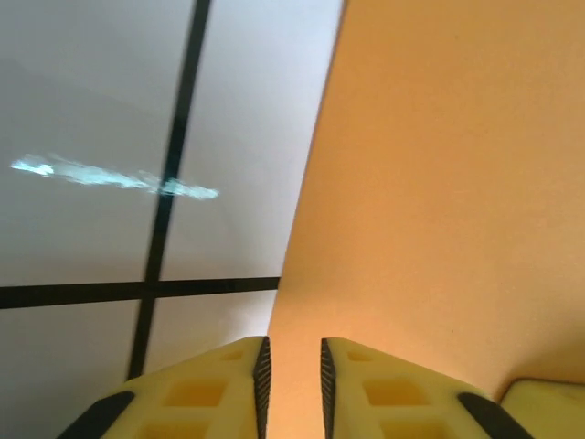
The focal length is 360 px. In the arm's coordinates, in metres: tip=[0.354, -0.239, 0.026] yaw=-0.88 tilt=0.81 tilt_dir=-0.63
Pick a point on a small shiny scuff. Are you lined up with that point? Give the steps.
Small shiny scuff: at (56, 168)
Spot straight below the gripper: (254, 328)
Gap right in the image ≈ -0.042 m
Gap up in the image ≈ 0.051 m
Image right, in the arm's axes = (cos(yaw), sin(yaw)) = (cos(-0.88), sin(-0.88)) = (0.637, -0.771)
Image up, in the arm's axes = (-sin(yaw), cos(yaw)) = (0.771, 0.637)
Move = gap right * image right + gap up * image up = -0.042 * (0.637, -0.771) + 0.051 * (0.771, 0.637) = (0.013, 0.065) m
Goal = tip + move = (0.354, -0.239) + (0.013, 0.065) = (0.367, -0.174) m
Length of the move = sqrt(0.013^2 + 0.065^2) = 0.066 m
Lined up (within 0.02 m)? 0.066 >= 0.02, so no
